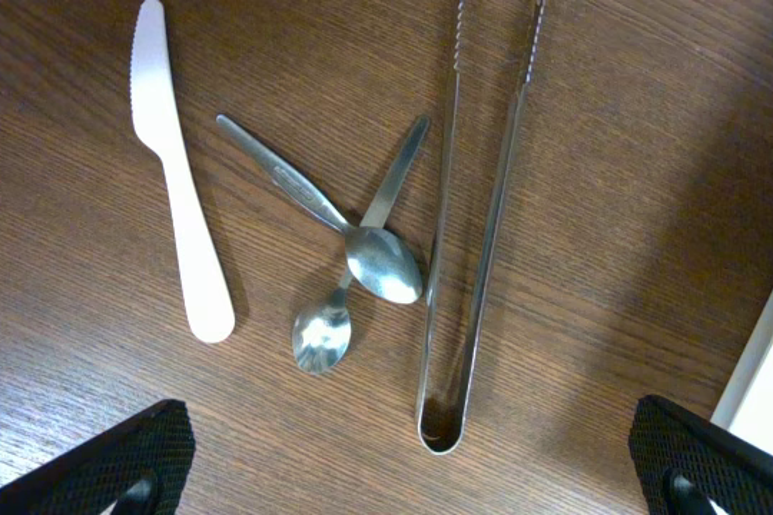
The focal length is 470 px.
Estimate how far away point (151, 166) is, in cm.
23.0
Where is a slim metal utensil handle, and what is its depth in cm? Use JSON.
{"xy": [440, 444], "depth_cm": 23.1}
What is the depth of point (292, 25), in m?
0.235
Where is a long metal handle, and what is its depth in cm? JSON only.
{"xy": [281, 170], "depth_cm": 23.0}
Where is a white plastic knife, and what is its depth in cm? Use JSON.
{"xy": [208, 305], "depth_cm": 22.4}
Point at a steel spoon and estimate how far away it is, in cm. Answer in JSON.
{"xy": [380, 259], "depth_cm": 22.1}
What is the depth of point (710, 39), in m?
0.242
